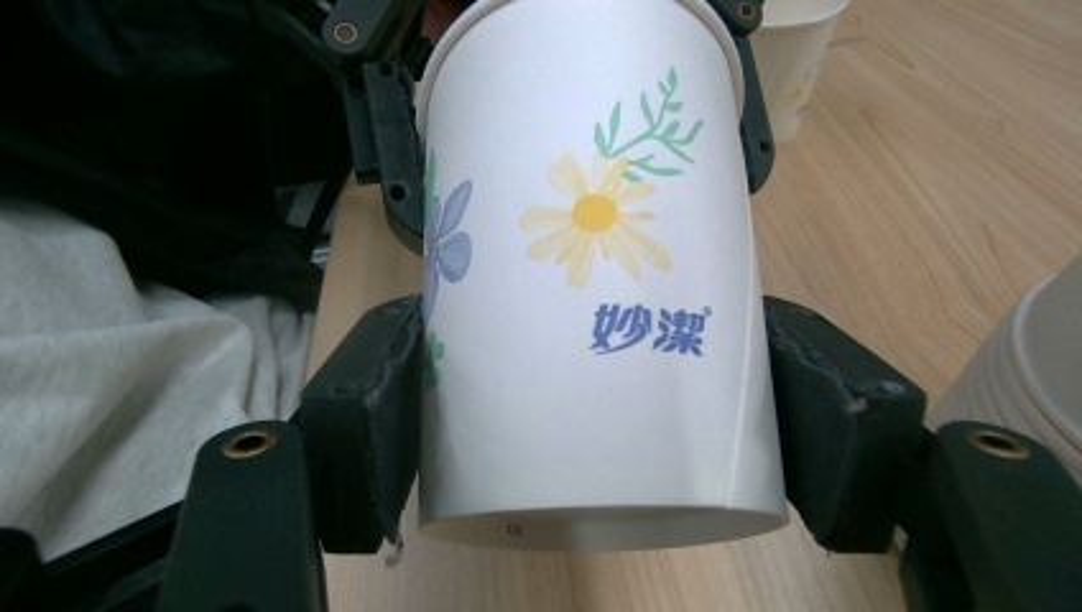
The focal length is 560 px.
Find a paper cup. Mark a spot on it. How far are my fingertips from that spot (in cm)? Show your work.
Where the fingertips would meet: at (583, 337), depth ≈ 11.2 cm
Paper cup: at (593, 274), depth ≈ 7.4 cm
Ahead = object depth - fingertip depth = 7.4 - 11.2 = -3.8 cm
Right of the fingertips ≈ -0.2 cm
Down from the fingertips ≈ -1.1 cm
Straight-line distance = sqrt(ahead^2 + right^2 + down^2) = sqrt((-3.8)^2 + (-0.2)^2 + (-1.1)^2) = 4.0 cm
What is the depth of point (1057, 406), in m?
0.12
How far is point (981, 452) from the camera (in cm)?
6.3
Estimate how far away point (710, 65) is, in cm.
9.1
